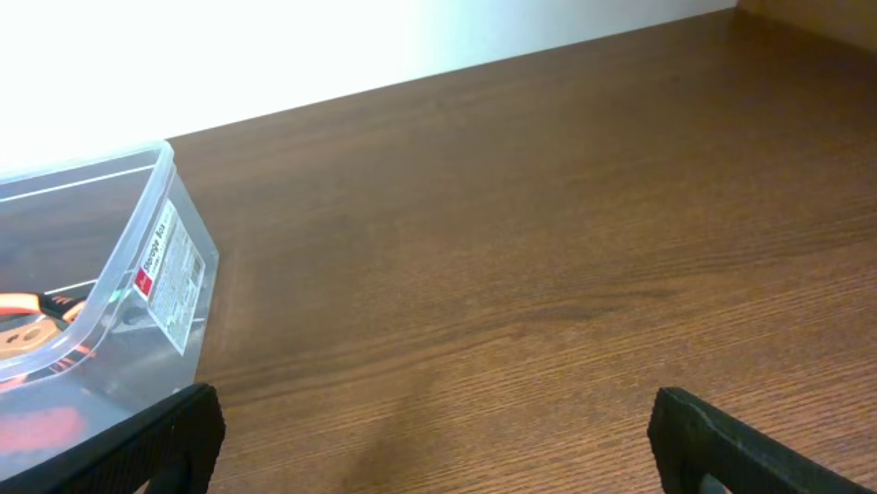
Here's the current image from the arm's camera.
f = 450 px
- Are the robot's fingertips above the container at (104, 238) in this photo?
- No
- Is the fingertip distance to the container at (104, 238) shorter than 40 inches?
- Yes
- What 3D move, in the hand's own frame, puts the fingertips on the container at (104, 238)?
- 11.0 inches to the left, then 3.0 inches down, then 10.5 inches forward
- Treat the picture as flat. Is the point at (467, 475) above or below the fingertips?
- Below
